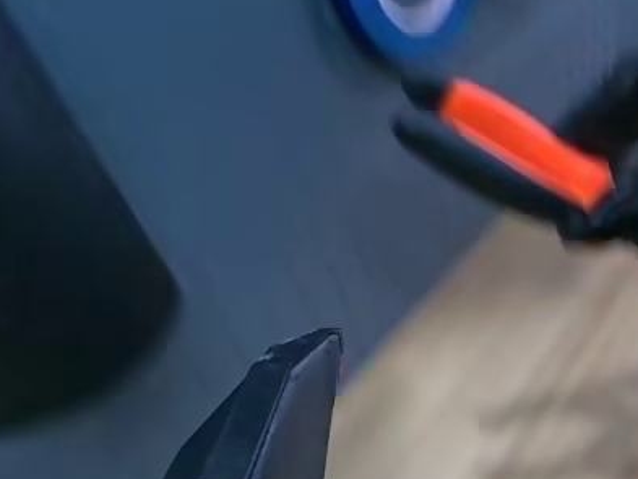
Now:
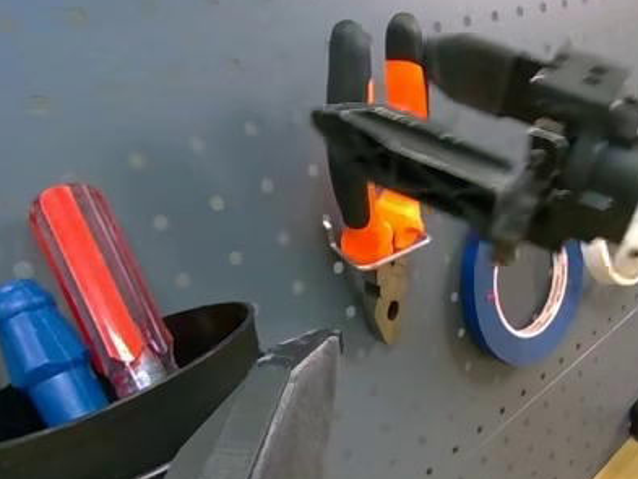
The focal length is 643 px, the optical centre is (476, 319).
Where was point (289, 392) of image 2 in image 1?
on the gripper
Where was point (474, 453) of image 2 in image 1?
[363, 172]
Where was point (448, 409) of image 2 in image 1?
[323, 113]
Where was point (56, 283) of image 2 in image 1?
out of view
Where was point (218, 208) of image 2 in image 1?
out of view
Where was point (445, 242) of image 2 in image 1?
out of view
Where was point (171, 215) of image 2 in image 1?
out of view
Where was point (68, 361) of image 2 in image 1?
out of view
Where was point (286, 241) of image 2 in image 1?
out of view
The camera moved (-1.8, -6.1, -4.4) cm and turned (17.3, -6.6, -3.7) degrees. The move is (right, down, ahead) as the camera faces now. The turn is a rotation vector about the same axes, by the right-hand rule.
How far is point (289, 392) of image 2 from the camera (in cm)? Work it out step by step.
In image 1: it moves with the camera, so can't triangulate
Depth by eye ~ 10.1 cm
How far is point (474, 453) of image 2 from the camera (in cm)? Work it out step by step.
In image 1: (363, 172)
Lens distortion: small
With the camera's turn undone = (363, 172) rotated by (-17.3, 6.6, 3.7) degrees = (444, 365)
Shift in y = 365 - 453 = -88 px
Pixels from centre = 365 - 319 = 46 px
Depth = (focal length * move down - pixels from centre * move ahead) / shift = (643 * (-6.1) - 46 * (-4.4)) / (-88) = (-3922.3 - (-202.4)) / (-88) = -3719.9 / (-88) = 42.3 cm
